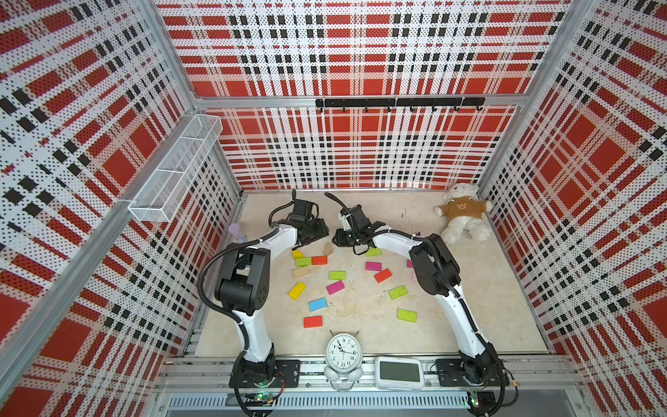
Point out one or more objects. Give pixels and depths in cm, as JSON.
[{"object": "natural wood triangle block", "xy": [328, 248], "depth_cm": 102.8}, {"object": "blue rectangular block", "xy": [316, 304], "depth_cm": 88.7}, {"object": "magenta rectangular block", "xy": [332, 289], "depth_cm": 91.8}, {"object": "red block", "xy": [316, 321], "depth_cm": 84.8}, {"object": "red block", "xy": [381, 276], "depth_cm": 95.3}, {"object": "white teddy bear brown shirt", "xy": [462, 210], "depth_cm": 105.8}]
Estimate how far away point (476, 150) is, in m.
1.11
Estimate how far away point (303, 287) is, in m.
0.92
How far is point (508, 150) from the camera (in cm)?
105.3
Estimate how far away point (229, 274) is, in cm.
52.2
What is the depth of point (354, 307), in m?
0.88
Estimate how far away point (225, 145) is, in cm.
107.5
